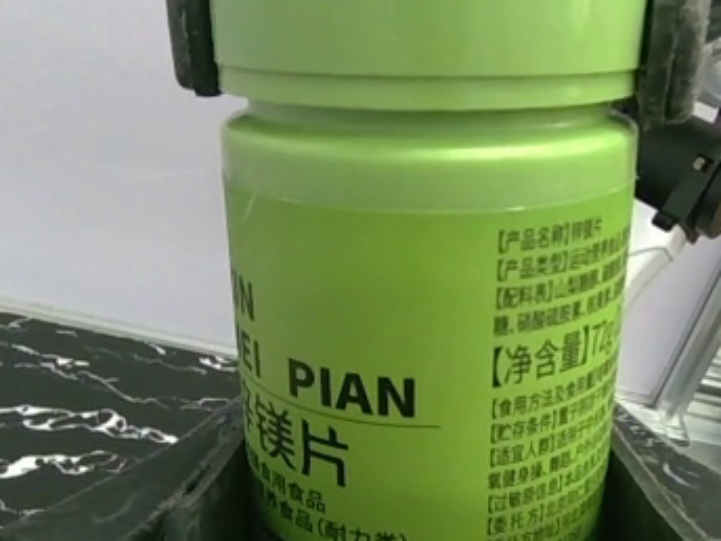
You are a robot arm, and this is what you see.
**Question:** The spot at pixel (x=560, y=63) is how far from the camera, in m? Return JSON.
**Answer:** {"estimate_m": 0.076}

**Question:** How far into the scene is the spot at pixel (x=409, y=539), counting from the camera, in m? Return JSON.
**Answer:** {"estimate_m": 0.090}

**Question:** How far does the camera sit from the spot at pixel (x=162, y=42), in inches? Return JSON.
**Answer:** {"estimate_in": 28.5}

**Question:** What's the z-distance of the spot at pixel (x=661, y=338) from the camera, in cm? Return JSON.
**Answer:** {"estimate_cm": 82.4}

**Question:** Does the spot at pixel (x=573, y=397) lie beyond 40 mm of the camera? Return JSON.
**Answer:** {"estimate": true}

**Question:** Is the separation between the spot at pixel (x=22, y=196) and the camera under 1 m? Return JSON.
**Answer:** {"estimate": true}

